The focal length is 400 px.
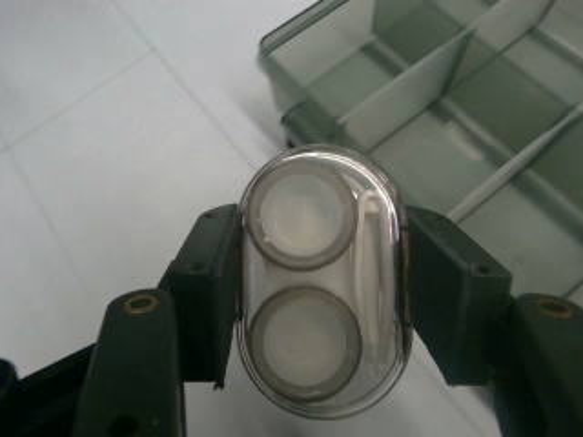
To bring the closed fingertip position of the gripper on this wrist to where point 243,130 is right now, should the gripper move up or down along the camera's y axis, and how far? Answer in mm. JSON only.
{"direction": "up", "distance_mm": 51}

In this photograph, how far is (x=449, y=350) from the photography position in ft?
0.234

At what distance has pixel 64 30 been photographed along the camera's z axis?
22.4cm

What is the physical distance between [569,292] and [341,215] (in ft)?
0.400

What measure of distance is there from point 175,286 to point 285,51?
0.423ft

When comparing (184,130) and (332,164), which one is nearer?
(332,164)

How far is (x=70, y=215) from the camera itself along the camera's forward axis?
0.184m

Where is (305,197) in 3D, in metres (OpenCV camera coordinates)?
(0.003, -0.004, 0.083)

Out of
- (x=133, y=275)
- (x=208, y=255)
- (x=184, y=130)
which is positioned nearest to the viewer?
(x=208, y=255)

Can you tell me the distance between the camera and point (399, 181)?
6.75 inches

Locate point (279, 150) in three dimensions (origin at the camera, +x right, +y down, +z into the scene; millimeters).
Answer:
(-6, -32, 184)

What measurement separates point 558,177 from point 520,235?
0.027 meters

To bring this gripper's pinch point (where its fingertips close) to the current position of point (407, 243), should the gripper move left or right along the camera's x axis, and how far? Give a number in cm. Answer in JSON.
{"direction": "right", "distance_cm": 1.9}

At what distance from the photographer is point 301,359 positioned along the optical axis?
7.7cm

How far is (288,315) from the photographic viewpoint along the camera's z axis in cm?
7.9

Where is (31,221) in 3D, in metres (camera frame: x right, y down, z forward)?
(-0.124, 0.001, 0.185)

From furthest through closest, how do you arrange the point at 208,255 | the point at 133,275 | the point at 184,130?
the point at 184,130, the point at 133,275, the point at 208,255

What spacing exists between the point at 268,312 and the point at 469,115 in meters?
0.144

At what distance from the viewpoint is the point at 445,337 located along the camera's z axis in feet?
0.239

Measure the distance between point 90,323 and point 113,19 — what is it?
0.558 feet

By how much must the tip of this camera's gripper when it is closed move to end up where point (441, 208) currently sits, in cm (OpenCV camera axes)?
(5.6, -1.3, 5.4)

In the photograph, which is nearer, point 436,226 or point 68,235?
point 436,226

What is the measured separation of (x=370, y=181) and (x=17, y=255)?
17.4 centimetres

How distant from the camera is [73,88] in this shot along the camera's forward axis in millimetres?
209

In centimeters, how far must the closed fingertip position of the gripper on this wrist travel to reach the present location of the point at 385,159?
8.0

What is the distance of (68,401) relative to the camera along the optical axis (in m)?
0.061

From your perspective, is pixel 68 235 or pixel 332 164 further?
pixel 68 235
